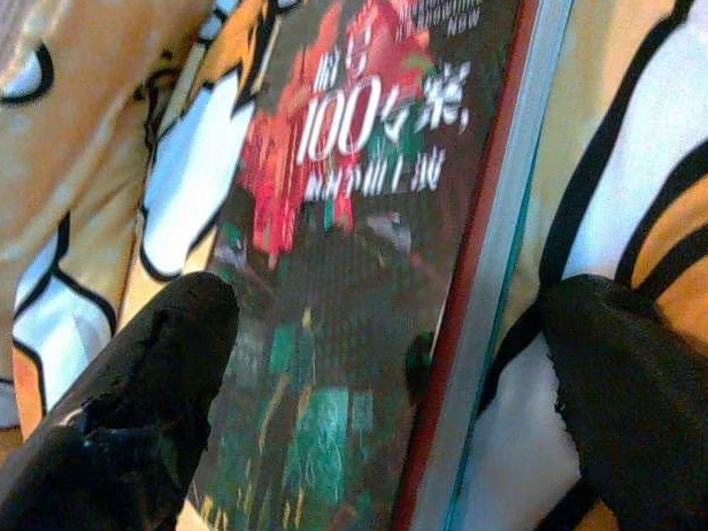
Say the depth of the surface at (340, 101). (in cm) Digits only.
14.8
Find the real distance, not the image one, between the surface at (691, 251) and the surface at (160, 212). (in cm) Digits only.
25.8
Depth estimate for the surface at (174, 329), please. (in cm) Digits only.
7.5
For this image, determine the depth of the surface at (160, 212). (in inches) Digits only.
10.7
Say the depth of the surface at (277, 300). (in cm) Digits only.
15.1
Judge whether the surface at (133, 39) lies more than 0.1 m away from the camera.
Yes
